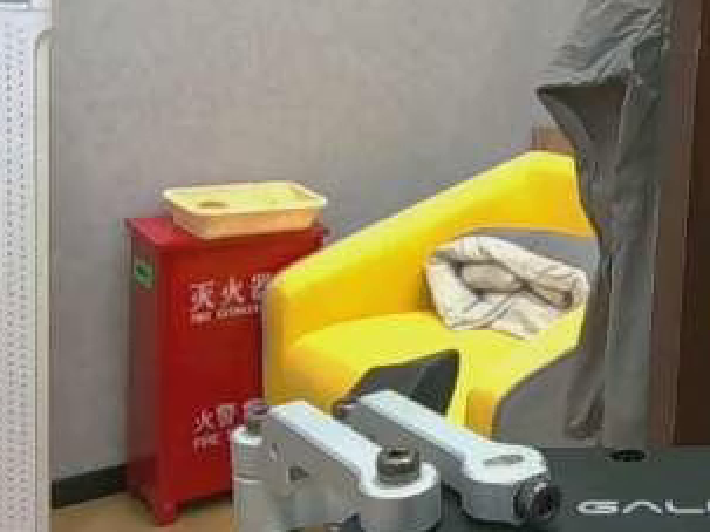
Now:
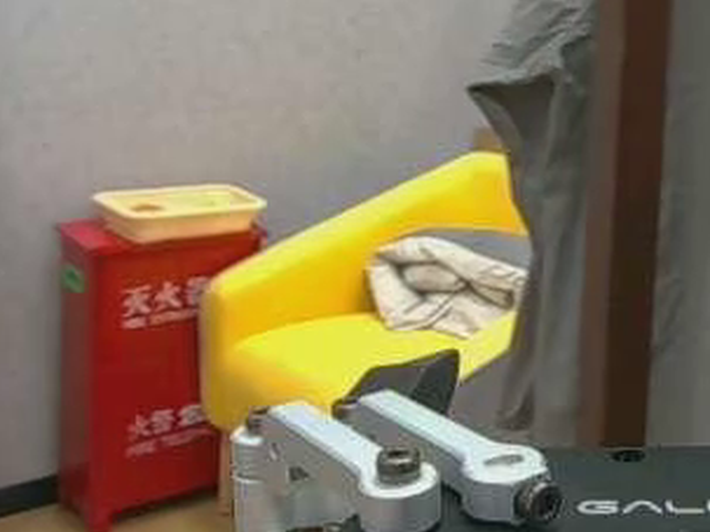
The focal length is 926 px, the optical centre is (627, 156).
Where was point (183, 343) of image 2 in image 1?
[247, 338]
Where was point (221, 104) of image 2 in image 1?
[285, 103]
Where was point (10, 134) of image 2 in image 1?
[83, 132]
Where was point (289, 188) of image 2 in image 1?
[350, 187]
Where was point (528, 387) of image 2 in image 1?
[595, 394]
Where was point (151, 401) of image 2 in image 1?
[215, 395]
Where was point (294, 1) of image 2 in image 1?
[356, 1]
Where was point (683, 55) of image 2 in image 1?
out of view
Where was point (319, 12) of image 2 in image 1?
[381, 12]
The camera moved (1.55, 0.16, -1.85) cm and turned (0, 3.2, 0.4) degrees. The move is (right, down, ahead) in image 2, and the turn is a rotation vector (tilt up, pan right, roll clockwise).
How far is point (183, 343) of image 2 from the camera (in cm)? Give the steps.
Match in image 1: (247, 338)
Lens distortion: small
With the camera's turn undone = (247, 338) rotated by (0, -3.2, -0.4) degrees = (186, 345)
Parallax in x = 186 - 183 = 3 px, too small to triangulate
Depth by eye ~ 177.5 cm
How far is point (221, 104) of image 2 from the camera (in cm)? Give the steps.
Match in image 1: (285, 103)
Lens distortion: small
With the camera's turn undone = (285, 103) rotated by (0, -3.2, -0.4) degrees = (225, 104)
Parallax in x = 225 - 221 = 4 px, too small to triangulate
Depth by eye ~ 210.4 cm
